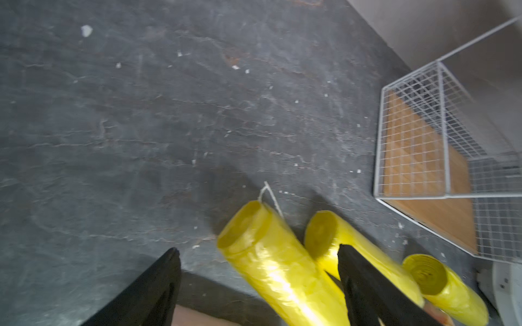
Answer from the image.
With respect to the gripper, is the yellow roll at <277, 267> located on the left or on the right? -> right
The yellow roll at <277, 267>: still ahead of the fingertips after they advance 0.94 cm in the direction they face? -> yes
